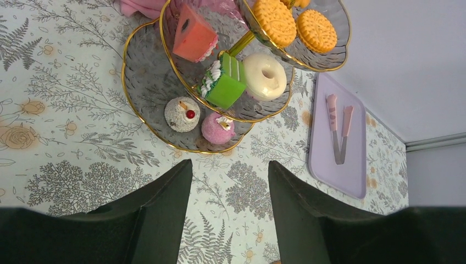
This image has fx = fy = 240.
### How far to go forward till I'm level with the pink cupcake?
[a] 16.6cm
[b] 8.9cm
a

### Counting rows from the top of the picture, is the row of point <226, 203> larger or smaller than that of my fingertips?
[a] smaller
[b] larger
b

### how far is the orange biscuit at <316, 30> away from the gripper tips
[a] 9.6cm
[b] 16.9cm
b

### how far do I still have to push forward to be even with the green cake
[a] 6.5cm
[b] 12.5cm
b

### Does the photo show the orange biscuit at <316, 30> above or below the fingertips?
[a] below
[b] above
b

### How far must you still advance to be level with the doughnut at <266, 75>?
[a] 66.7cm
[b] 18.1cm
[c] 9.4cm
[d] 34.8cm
b

